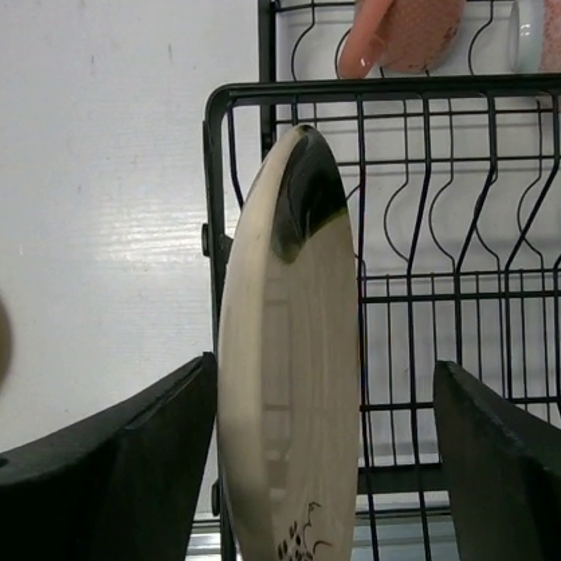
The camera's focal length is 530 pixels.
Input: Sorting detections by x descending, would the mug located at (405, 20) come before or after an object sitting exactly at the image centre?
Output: before
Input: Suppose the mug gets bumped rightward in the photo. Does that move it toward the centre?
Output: no
